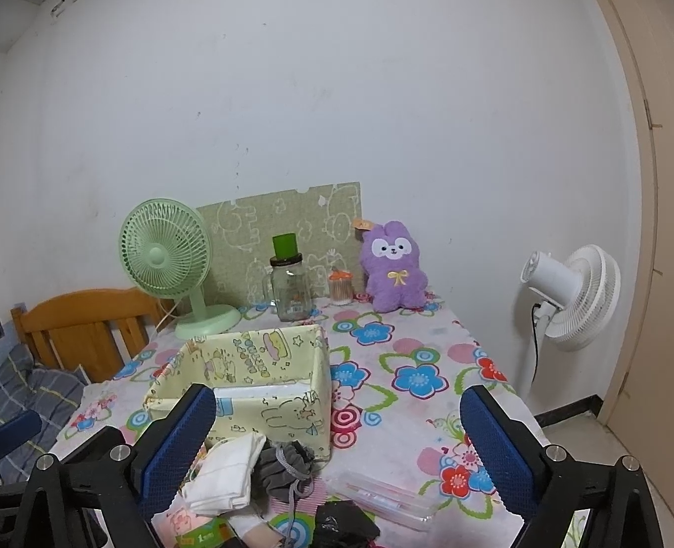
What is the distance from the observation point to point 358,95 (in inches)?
26.24

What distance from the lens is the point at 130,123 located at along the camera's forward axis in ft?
2.138

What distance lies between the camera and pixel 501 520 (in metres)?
0.172

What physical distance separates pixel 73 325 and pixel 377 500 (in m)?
1.131

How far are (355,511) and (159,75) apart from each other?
1005 millimetres

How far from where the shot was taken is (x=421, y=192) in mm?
733

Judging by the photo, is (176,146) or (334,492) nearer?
(334,492)

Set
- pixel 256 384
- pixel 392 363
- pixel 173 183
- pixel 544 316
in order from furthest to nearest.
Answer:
pixel 173 183 > pixel 544 316 > pixel 392 363 > pixel 256 384

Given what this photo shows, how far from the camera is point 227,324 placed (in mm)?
673

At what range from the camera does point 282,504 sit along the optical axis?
0.232 meters

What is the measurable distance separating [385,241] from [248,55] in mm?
604

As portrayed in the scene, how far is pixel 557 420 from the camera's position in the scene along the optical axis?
97.2cm

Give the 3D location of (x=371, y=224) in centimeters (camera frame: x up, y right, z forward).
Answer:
(12.0, 8.3, 73.8)

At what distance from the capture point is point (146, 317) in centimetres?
79.7

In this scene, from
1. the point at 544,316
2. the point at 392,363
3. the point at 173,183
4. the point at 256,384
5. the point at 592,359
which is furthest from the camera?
the point at 592,359

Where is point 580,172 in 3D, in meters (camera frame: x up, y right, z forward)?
(0.342, 0.762, 0.702)

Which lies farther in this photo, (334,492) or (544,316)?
(544,316)

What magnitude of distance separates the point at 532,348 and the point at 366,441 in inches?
32.56

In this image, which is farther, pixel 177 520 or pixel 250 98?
pixel 250 98

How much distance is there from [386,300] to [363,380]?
24.9 cm

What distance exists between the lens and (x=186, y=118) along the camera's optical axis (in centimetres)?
66.5

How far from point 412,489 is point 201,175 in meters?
0.787

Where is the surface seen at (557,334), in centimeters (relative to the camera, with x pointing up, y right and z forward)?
(-13.7, 55.2, 61.0)
